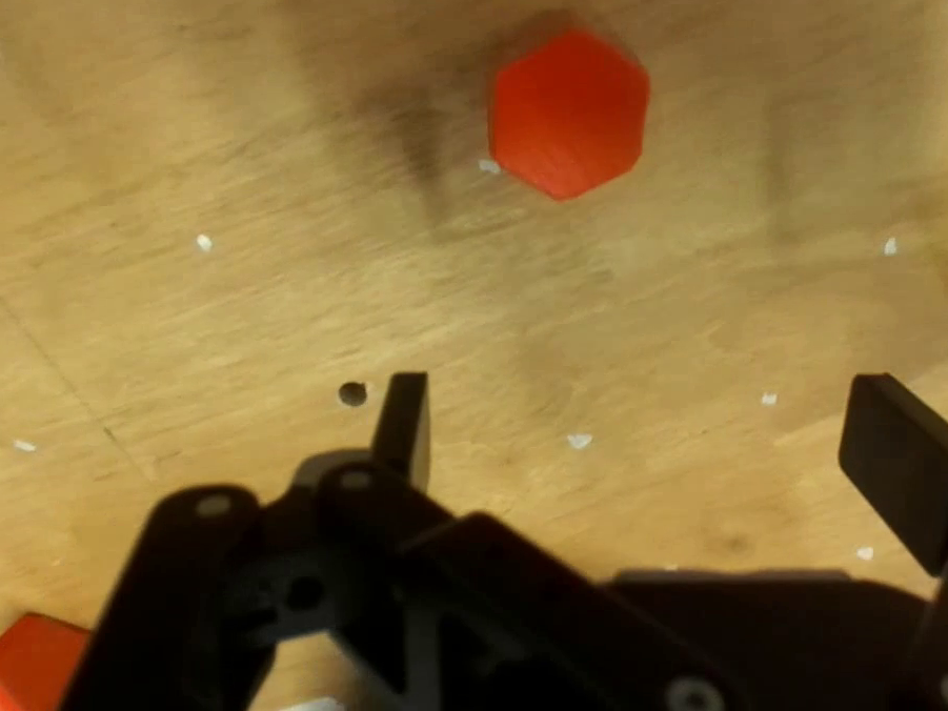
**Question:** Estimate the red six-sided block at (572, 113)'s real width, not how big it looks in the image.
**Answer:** My estimate is 3.9 cm.

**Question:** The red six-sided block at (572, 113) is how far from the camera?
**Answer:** The red six-sided block at (572, 113) sits about 17.5 cm away.

